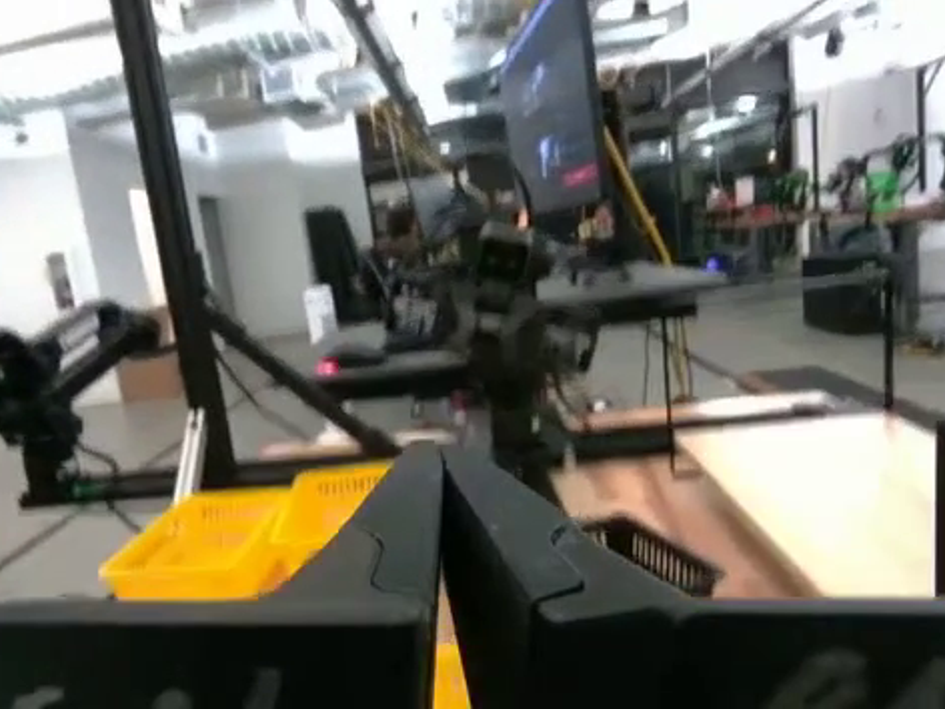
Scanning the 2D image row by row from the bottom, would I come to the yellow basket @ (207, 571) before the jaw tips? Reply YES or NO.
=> YES
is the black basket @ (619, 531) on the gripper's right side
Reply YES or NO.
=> YES
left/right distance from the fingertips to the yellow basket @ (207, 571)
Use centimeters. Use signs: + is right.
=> -14.3
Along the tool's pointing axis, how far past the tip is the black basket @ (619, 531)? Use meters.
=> 0.297
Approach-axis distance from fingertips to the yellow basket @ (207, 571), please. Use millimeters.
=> 300
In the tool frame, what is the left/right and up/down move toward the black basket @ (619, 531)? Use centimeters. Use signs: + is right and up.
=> (15.9, -22.9)
